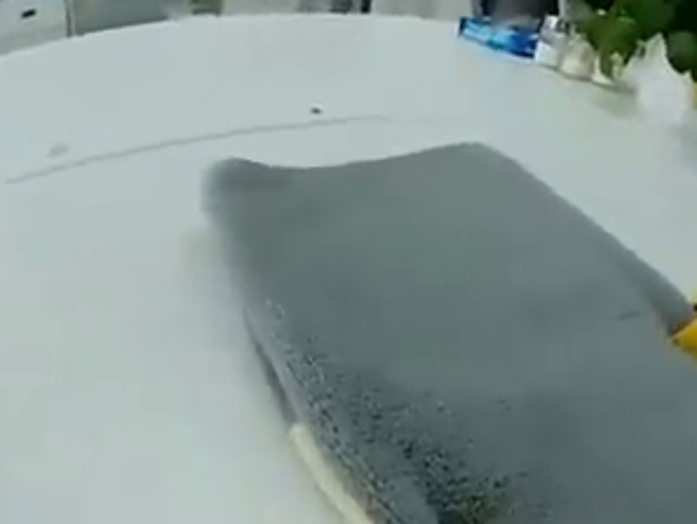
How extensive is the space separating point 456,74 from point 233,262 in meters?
0.46

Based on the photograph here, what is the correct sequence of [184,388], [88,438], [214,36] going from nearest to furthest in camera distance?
[88,438]
[184,388]
[214,36]

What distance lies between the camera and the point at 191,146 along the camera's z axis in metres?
0.31

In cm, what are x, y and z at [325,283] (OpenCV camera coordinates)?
(-0.8, 0.7, 17.4)

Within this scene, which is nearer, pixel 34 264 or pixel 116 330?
pixel 116 330

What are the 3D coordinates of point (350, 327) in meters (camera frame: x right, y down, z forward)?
(0.001, 0.021, 0.158)

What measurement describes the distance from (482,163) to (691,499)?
0.20 metres

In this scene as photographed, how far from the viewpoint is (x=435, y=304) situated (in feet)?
0.56

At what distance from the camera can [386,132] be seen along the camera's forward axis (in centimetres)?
35.8

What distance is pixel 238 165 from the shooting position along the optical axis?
227 mm

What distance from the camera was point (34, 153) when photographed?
1.001ft

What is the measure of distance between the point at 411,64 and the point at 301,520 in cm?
54.8

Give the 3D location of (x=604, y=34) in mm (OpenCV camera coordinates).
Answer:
(324, -319, 556)

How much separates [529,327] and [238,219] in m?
0.12

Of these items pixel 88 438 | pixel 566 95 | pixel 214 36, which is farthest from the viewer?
pixel 214 36

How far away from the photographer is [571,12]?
0.63 meters

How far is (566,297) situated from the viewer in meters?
0.18

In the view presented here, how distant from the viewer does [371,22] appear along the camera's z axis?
846mm

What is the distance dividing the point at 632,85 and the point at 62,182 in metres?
0.74

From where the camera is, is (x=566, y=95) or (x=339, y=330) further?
(x=566, y=95)

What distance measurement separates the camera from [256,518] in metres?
0.12

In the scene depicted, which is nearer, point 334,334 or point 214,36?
point 334,334

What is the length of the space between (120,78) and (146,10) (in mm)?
1842
